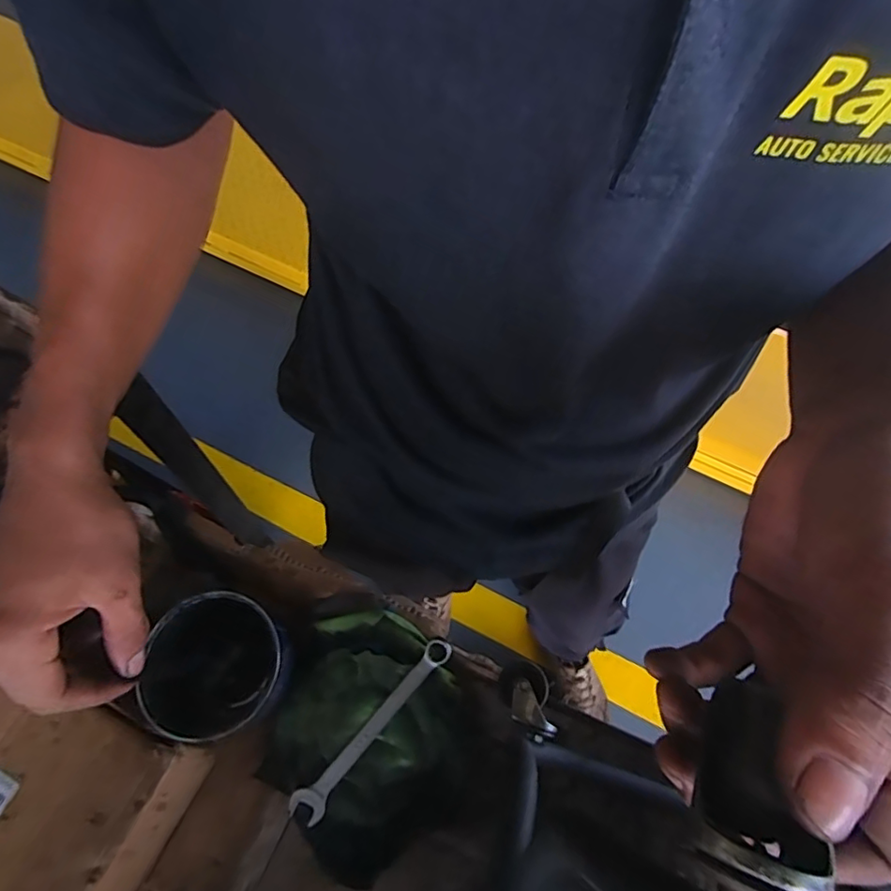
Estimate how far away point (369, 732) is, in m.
0.433
